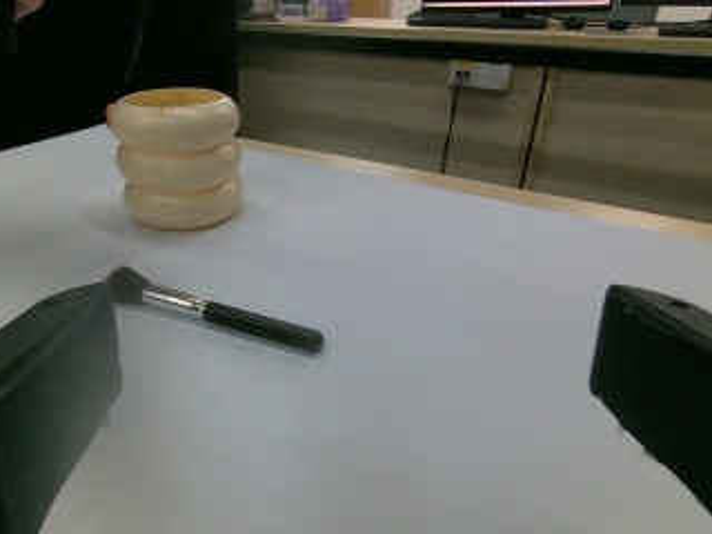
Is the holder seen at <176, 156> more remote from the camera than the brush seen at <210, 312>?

yes

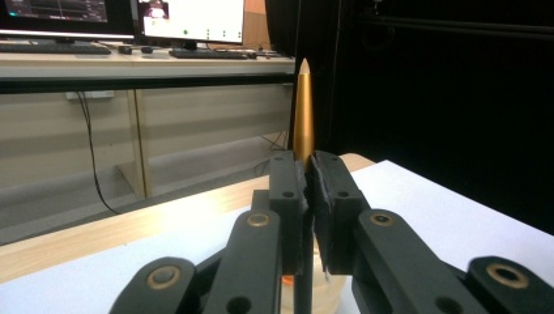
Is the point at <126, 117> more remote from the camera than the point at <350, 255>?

yes

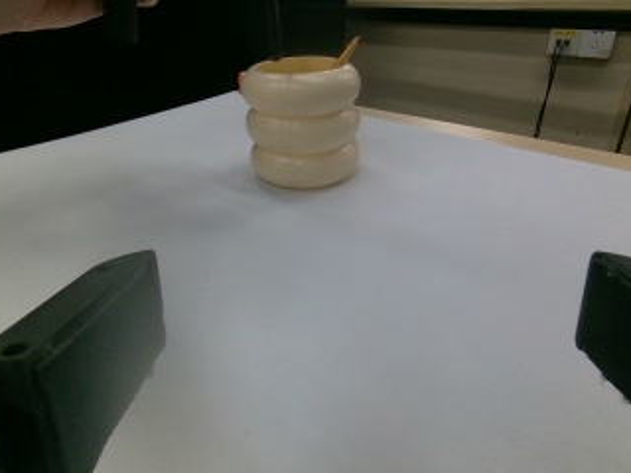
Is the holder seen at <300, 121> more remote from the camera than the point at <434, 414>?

yes

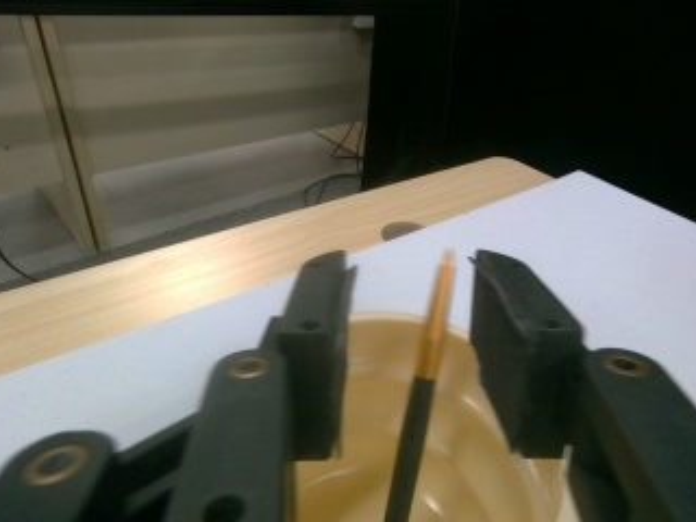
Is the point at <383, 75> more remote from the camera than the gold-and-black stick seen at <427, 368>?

yes

